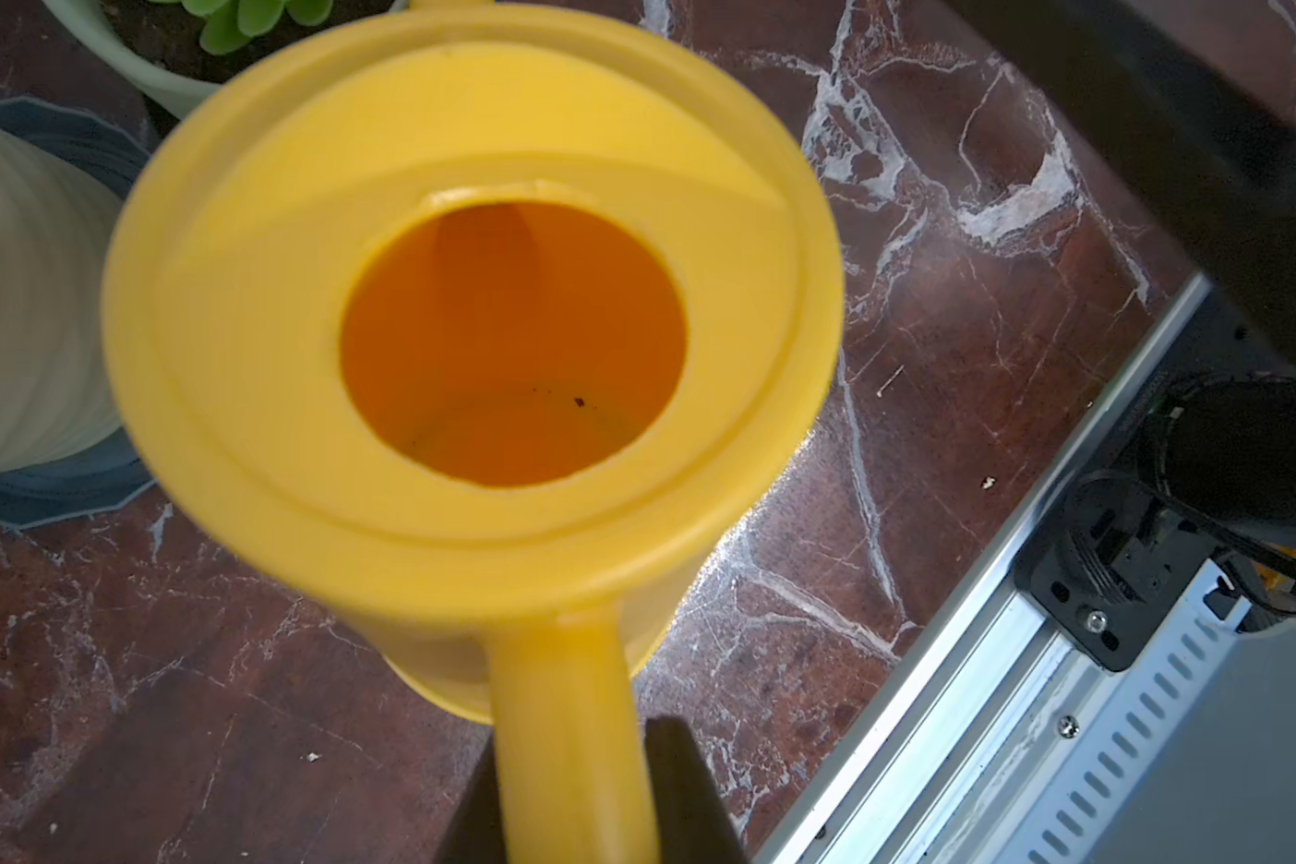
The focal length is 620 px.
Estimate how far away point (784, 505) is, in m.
0.27
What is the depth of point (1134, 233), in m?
0.29
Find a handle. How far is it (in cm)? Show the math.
Pixel: (577, 798)
Edge pixels: (500, 801), (648, 776)
Size in pixels = √((648 - 500)² + (801 - 776)²) = 150 px
Actual size ≈ 1.4 cm
Distance = focal length · actual size / size in pixels = 620 · 1.4 / 150 = 5.8 cm
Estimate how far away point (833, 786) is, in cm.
28.3
